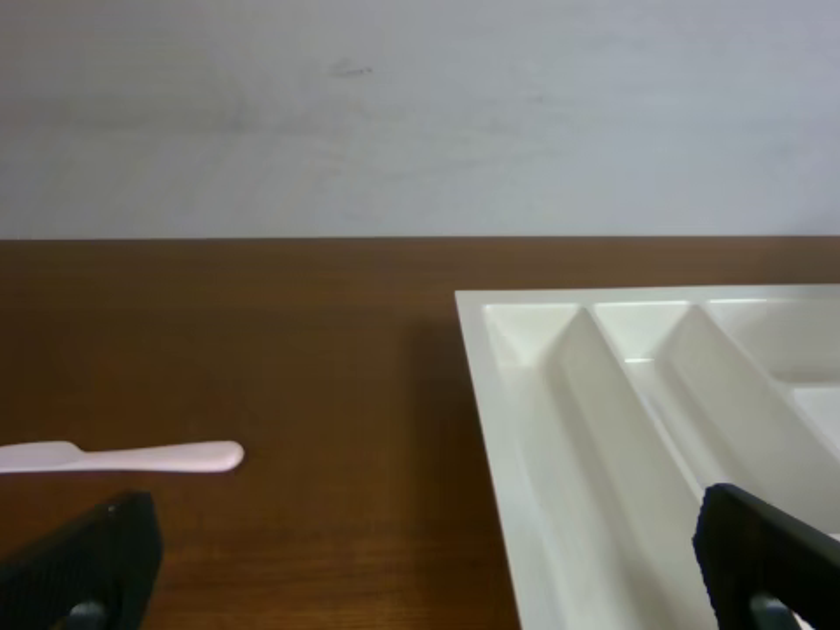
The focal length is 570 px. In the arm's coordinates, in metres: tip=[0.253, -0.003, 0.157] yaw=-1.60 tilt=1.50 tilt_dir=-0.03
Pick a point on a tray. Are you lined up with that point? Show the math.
Tray: at (802, 392)
Where the gripper would land if it went straight down: below the image
Offset right in the image ≈ 0.220 m
Offset up in the image ≈ 0.199 m
Image right, in the arm's axes = (cos(yaw), sin(yaw)) = (cos(-1.60), sin(-1.60)) = (-0.029, -1.000)
Image up, in the arm's axes = (-sin(yaw), cos(yaw)) = (1.000, -0.029)
Move = offset right × image right + offset up × image up = 0.220 × (-0.029, -1.000) + 0.199 × (1.000, -0.029) = (0.193, -0.226) m
Goal = tip + move = (0.253, -0.003) + (0.193, -0.226) = (0.446, -0.229) m
Length of the move = √(0.193² + (-0.226)²) = 0.297 m
Lined up (within 0.02 m)? 0.297 ≥ 0.02, so no
